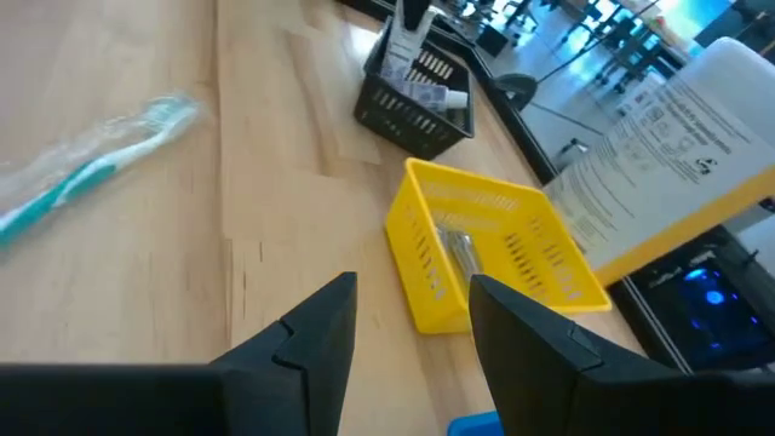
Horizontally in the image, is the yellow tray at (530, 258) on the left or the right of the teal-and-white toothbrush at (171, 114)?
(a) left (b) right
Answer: b
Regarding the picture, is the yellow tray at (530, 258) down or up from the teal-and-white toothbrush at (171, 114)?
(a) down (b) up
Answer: a
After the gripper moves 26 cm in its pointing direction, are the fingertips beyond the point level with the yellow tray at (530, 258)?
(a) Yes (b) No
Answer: a
